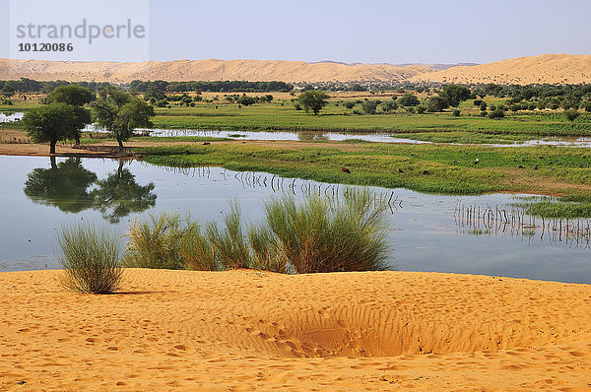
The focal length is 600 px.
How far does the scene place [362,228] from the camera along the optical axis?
16609mm

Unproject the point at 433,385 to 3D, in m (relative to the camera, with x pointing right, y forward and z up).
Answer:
(1.53, 6.64, -2.09)

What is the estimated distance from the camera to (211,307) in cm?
1090

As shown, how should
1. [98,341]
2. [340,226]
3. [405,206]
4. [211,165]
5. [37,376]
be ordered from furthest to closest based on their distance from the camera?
[211,165]
[405,206]
[340,226]
[98,341]
[37,376]

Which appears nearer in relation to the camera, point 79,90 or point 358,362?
point 358,362

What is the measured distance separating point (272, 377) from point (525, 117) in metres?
67.3

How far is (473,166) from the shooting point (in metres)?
36.5

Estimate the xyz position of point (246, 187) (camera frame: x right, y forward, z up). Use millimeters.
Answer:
(-2648, 32719, 455)

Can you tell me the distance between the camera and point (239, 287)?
41.9 ft

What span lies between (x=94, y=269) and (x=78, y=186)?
22.7m

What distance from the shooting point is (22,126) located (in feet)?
201

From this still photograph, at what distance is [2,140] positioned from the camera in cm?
5188

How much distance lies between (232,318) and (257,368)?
297 cm

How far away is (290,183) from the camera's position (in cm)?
3344

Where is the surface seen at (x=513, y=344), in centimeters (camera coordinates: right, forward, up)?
(351, 969, -238)

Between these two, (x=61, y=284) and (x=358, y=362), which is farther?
(x=61, y=284)

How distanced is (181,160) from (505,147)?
2391 centimetres

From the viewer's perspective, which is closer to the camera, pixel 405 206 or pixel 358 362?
pixel 358 362

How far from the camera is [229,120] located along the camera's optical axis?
232 feet

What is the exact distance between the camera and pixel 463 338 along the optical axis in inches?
393

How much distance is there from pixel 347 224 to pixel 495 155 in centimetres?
2780

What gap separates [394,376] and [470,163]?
32473mm

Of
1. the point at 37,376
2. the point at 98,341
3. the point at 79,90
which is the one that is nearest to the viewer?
the point at 37,376
